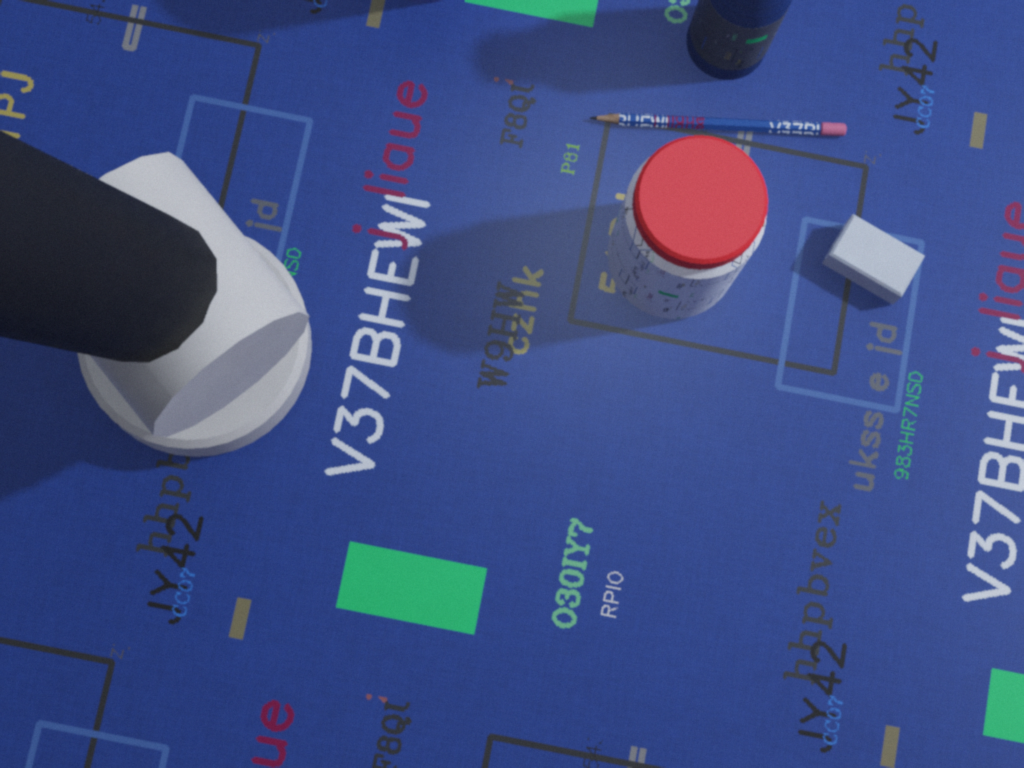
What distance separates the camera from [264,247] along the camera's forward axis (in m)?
0.926

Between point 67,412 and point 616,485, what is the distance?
0.977ft

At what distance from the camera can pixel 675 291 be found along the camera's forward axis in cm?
86.7

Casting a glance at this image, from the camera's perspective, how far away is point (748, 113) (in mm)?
955

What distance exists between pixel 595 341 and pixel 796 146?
0.162 m

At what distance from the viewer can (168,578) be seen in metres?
0.889

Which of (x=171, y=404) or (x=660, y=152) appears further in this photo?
(x=660, y=152)

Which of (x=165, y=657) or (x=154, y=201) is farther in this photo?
(x=165, y=657)

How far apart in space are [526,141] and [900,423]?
260mm

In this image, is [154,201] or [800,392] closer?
[154,201]

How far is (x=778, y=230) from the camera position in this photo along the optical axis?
94.2cm

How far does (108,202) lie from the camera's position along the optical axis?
637mm

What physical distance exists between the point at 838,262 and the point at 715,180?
12.8 cm

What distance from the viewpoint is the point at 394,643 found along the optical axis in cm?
88.8

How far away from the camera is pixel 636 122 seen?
3.098 ft

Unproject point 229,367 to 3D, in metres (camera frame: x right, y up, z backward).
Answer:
(-0.131, 0.008, -0.779)

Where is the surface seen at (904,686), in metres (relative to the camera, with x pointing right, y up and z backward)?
(0.209, -0.161, -0.896)
